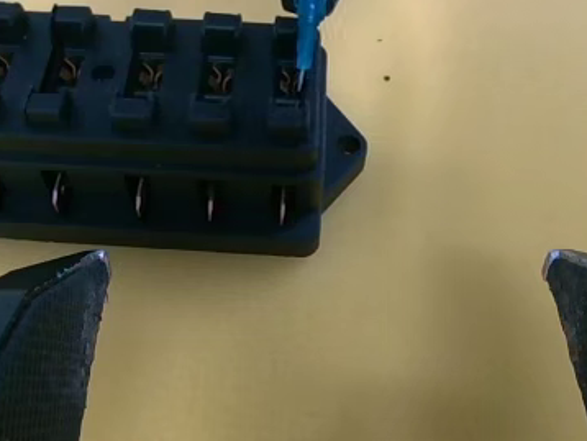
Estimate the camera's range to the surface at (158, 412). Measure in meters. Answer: 0.118m or so.
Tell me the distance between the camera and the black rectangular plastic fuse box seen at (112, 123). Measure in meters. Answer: The camera is 0.119m from the black rectangular plastic fuse box seen at (112, 123).
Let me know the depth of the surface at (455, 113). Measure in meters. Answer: Around 0.157m.
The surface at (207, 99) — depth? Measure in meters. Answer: 0.121m from the camera.
